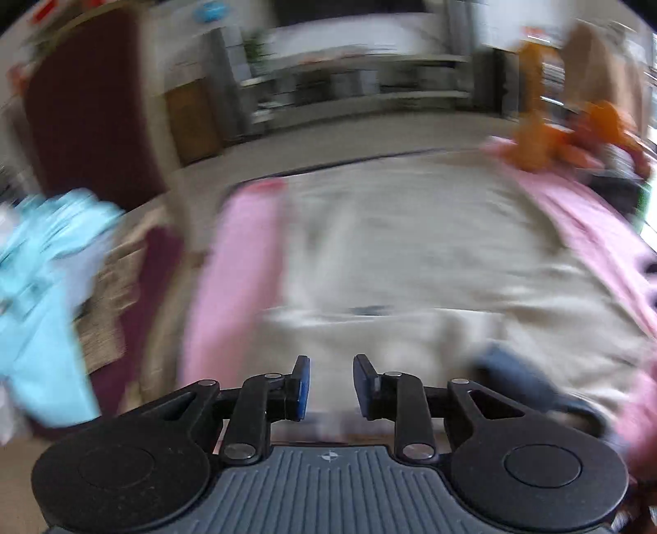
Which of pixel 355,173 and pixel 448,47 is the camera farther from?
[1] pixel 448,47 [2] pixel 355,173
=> 1
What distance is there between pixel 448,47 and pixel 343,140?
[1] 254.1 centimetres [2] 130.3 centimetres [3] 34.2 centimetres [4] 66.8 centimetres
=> 2
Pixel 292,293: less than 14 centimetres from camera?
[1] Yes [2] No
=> 2
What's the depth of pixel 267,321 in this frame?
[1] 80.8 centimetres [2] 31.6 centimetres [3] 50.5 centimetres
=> 2
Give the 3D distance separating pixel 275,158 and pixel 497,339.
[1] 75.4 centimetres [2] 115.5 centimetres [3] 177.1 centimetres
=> 3
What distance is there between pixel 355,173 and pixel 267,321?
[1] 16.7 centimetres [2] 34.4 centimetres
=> 2
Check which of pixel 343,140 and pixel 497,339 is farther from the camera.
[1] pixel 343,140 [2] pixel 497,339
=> 1
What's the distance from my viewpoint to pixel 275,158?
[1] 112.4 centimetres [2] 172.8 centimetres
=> 2
